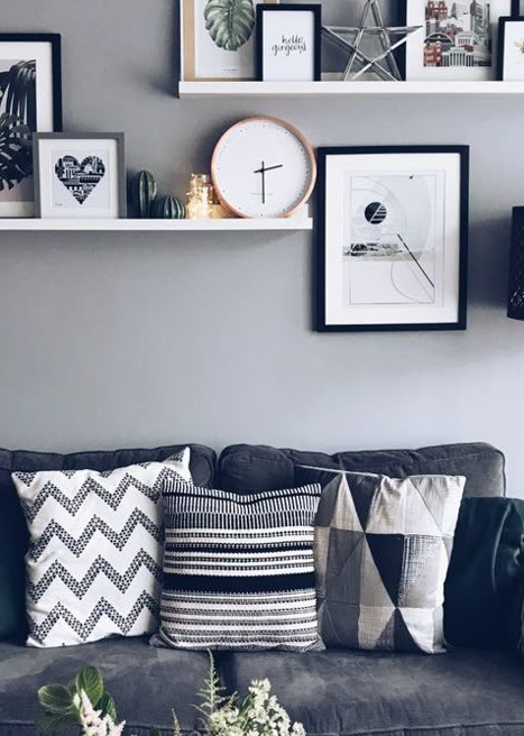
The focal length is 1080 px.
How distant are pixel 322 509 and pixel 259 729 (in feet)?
3.82

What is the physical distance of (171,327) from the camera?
3286 mm

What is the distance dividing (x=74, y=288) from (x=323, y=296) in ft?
2.48

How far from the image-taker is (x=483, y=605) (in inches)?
108

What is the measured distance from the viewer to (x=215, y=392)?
3.31 metres

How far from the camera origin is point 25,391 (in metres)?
3.28

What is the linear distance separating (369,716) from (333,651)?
325 mm

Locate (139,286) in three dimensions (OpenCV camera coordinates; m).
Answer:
(-0.37, -0.25, 3.27)

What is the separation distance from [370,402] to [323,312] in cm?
32

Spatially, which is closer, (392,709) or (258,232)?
(392,709)

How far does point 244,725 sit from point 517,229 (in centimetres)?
201

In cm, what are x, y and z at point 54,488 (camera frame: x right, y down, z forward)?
(-55, 32, 282)

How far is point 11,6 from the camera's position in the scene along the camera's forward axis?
10.4ft

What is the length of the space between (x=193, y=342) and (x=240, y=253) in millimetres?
309

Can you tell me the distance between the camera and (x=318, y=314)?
3.28 metres

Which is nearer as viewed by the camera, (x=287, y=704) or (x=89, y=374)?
(x=287, y=704)

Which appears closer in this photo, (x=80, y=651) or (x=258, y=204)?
(x=80, y=651)

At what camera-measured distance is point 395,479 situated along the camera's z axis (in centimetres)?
289

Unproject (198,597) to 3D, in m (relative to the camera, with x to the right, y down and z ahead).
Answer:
(-0.16, 0.58, 2.70)

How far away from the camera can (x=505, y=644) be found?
2.78m

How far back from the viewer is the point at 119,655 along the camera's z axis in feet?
8.63
